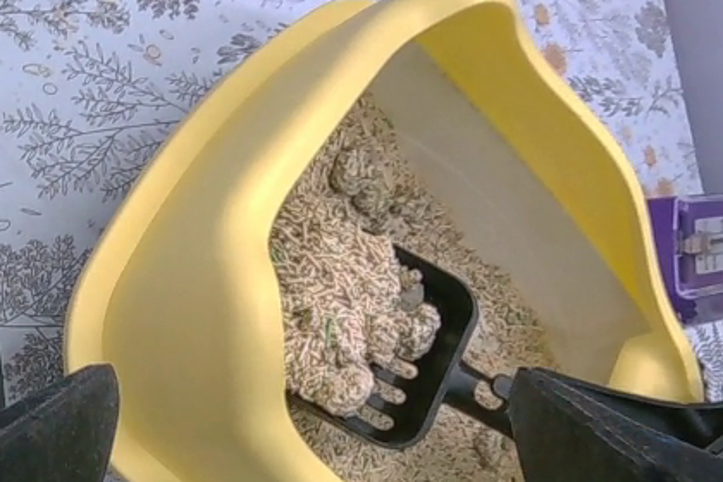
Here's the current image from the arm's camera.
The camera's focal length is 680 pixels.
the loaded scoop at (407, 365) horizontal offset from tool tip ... Right 5 cm.
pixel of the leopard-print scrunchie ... Not in this picture.
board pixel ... Can't see any board.
